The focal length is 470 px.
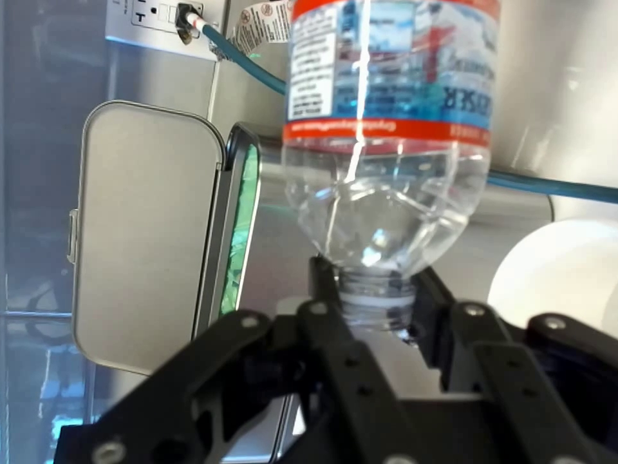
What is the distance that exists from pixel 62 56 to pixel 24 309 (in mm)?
292

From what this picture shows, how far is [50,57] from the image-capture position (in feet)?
1.448

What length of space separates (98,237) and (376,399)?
33.8 centimetres

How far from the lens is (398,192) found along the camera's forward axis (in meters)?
0.146

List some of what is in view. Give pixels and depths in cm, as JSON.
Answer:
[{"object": "paper cup", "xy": [535, 277], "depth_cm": 20.3}, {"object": "bottle", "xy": [388, 122], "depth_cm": 13.8}]

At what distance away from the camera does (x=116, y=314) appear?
0.391 m

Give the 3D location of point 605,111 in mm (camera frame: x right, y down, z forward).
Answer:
(182, -74, 303)

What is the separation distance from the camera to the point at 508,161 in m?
0.376

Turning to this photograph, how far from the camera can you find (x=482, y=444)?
8.5 cm

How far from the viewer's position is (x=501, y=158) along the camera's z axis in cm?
38.3

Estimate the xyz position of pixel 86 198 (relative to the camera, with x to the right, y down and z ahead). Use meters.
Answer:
(-0.174, -0.026, 0.360)

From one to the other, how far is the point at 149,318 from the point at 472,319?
32.5 cm

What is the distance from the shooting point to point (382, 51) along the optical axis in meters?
0.134

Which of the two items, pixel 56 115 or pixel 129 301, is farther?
pixel 56 115

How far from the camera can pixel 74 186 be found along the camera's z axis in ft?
1.630

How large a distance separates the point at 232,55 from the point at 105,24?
188mm

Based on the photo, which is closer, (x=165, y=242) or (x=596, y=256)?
(x=596, y=256)
